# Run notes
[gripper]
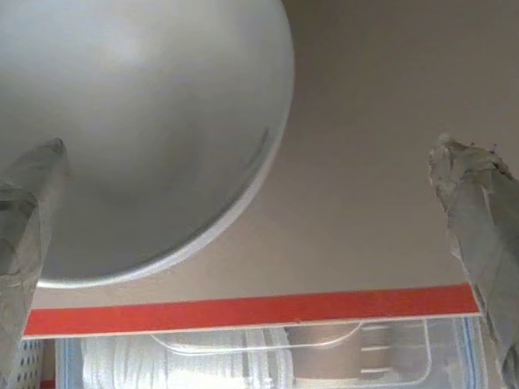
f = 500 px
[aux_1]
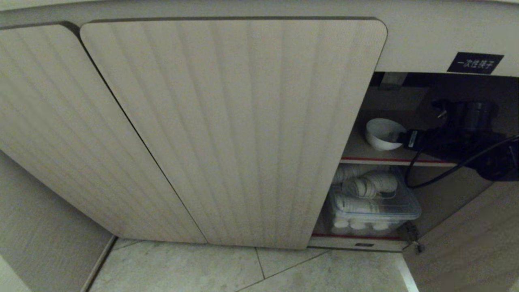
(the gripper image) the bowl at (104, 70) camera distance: 19.3 cm
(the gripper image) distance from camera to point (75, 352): 37.0 cm
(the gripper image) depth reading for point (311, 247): 19.0 cm
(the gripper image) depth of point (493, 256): 9.6 cm
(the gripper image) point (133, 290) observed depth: 18.8 cm
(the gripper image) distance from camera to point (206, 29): 18.0 cm
